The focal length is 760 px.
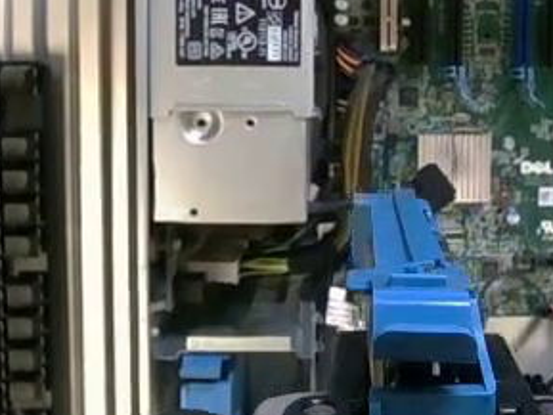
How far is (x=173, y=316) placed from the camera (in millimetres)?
355

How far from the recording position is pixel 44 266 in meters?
0.469

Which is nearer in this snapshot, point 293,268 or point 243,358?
point 243,358

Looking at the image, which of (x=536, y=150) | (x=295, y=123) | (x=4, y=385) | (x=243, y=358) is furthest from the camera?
(x=4, y=385)

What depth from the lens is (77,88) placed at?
0.478 meters

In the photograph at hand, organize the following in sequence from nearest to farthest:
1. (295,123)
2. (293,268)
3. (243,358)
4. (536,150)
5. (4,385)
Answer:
(295,123) → (243,358) → (293,268) → (536,150) → (4,385)

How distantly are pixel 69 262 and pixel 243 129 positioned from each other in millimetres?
228

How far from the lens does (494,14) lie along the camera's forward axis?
44.0 centimetres

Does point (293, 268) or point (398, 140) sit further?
point (398, 140)

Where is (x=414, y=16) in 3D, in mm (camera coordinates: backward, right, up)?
(-438, 82, 114)

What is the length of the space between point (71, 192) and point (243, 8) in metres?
0.229

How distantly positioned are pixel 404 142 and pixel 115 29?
19.2 centimetres

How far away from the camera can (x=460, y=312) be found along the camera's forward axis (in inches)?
4.80

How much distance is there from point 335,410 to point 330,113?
12.23 inches

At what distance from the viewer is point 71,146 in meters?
0.484

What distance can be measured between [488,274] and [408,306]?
0.359m

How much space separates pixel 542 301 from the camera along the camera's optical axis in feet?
1.524

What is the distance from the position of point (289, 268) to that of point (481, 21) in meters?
0.190

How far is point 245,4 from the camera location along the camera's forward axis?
0.302m

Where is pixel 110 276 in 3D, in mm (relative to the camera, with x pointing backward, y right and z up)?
(-493, -103, -42)

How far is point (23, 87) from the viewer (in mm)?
452

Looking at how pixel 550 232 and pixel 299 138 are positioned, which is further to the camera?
pixel 550 232

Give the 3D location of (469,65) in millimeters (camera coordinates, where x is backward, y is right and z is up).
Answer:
(-445, 118, 86)
